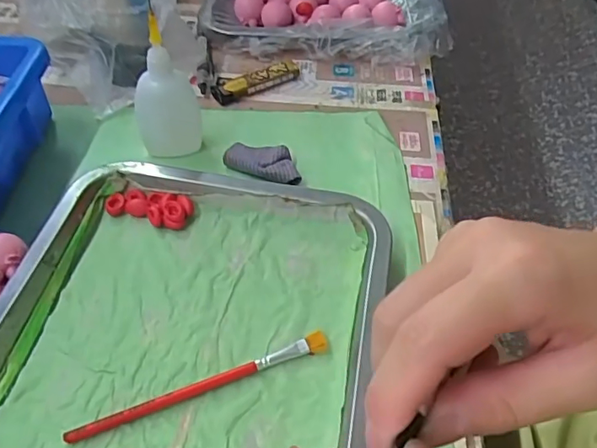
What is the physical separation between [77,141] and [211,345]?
0.21m

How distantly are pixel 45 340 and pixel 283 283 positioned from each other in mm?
140

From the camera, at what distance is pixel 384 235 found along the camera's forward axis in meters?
0.34

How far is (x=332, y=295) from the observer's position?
1.068 feet

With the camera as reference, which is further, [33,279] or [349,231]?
[349,231]

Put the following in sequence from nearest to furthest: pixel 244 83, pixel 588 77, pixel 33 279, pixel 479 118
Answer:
pixel 33 279 → pixel 244 83 → pixel 479 118 → pixel 588 77

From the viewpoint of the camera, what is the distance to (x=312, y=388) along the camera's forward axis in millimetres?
285

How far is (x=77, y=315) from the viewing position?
312mm

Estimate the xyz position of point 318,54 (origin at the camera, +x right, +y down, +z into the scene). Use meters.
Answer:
(0.018, -0.156, 0.488)

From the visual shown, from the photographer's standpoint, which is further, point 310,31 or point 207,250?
point 310,31

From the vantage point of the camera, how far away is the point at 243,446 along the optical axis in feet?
0.88

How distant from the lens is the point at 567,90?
173.6 centimetres

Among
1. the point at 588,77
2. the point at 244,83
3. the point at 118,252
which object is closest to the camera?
the point at 118,252

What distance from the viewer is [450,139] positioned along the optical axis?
1.56 m

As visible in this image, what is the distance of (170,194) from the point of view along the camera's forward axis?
36.0 cm

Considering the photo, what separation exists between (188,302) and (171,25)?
9.81 inches

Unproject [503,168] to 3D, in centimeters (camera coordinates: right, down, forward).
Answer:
(58.0, -15.6, 150.0)

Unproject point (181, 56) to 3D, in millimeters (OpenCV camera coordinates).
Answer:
(-102, -147, 464)

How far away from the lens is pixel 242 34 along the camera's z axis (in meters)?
0.49

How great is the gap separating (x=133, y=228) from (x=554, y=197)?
4.405 ft

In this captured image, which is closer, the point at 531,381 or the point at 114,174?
the point at 531,381

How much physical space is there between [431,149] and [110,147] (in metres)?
0.25

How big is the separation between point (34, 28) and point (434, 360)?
43.2cm
